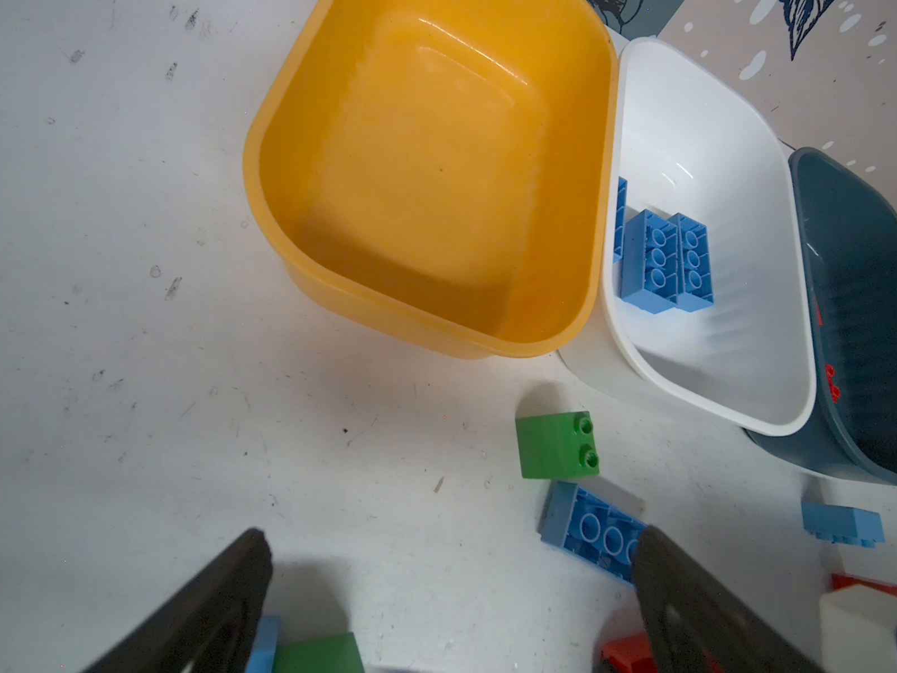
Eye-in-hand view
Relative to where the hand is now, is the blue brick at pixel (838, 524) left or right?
Right!
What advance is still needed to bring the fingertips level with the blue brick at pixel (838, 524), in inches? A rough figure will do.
I'd say 5 in.
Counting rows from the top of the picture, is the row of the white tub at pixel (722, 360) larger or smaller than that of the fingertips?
The row number is smaller for the white tub at pixel (722, 360).
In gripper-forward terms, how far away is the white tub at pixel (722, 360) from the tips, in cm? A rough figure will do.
Estimated 18 cm.
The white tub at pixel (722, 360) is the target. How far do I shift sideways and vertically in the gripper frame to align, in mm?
To line the gripper up with the white tub at pixel (722, 360) in its own frame, it should move 206 mm to the right and 59 mm down.
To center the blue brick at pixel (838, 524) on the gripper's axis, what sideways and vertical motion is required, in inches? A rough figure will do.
Go 11 in to the right and 6 in down.
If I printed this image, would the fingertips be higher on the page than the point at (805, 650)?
Yes.
